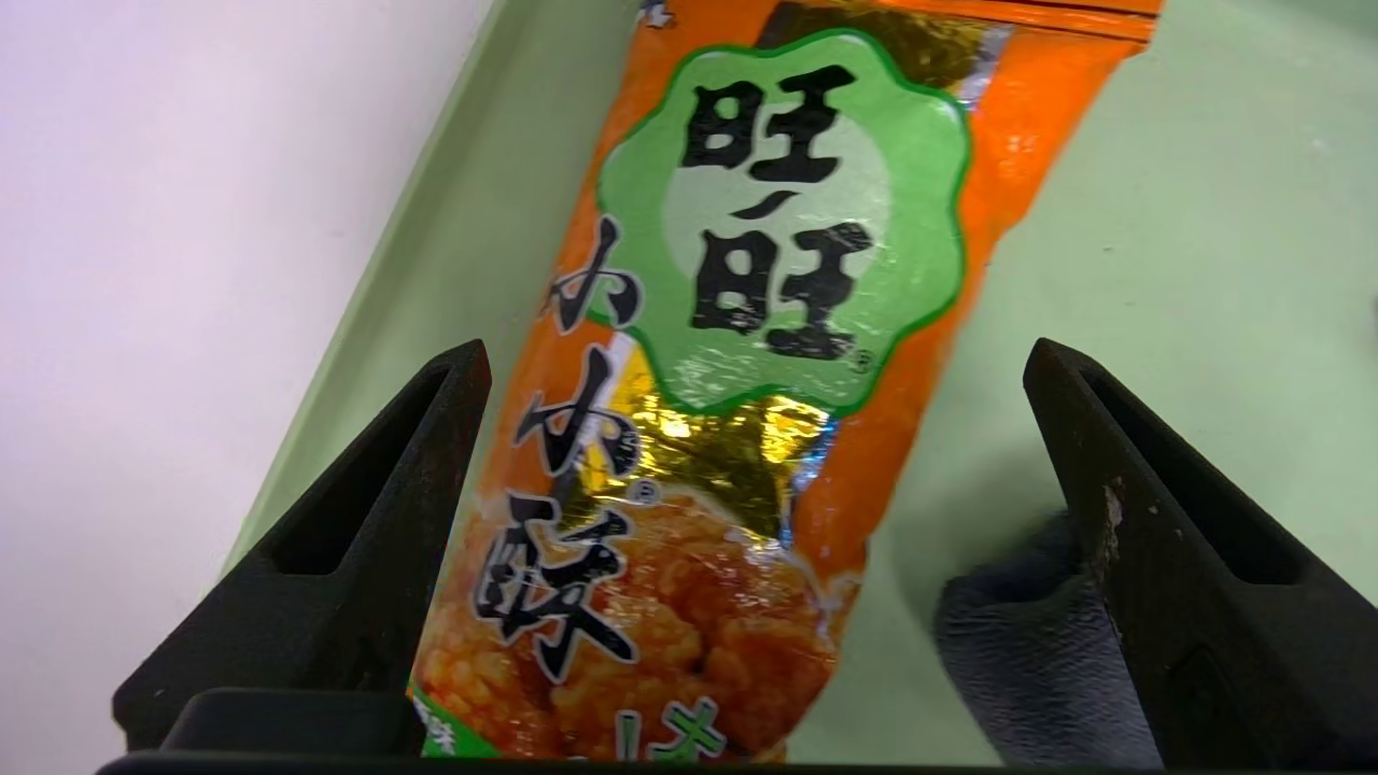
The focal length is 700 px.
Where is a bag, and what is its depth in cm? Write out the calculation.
Location: (834, 132)
Edge pixels: (546, 288), (918, 421)
Apparent size = √((918 - 546)² + (421 - 288)²) = 395 px
Physical size ≈ 7.4 cm
Depth = focal length × physical size / apparent size = 700 × 7.4 / 395 = 13.1 cm
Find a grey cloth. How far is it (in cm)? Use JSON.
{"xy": [1026, 633], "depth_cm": 13.0}
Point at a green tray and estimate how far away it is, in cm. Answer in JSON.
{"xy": [1189, 265], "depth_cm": 16.0}
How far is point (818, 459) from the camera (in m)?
0.119
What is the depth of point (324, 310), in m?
0.179
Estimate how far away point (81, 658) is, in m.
0.184
